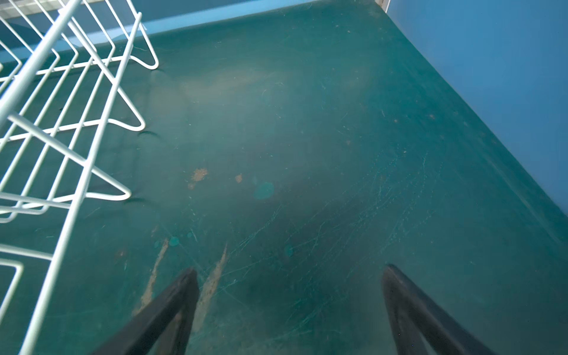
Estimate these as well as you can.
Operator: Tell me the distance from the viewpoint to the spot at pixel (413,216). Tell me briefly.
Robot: The distance between the lens and the spot at pixel (413,216) is 6.9 inches.
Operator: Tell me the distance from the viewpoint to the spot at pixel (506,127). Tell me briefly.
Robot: The distance between the lens and the spot at pixel (506,127) is 8.5 inches.
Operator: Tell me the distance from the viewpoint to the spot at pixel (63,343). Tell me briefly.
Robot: The distance between the lens and the spot at pixel (63,343) is 5.6 inches.
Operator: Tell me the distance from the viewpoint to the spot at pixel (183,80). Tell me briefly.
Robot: The distance between the lens and the spot at pixel (183,80) is 10.6 inches.
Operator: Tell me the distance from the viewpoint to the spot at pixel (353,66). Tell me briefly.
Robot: The distance between the lens and the spot at pixel (353,66) is 10.6 inches.
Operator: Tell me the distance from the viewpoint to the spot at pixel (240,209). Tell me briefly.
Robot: The distance between the lens and the spot at pixel (240,209) is 7.2 inches.
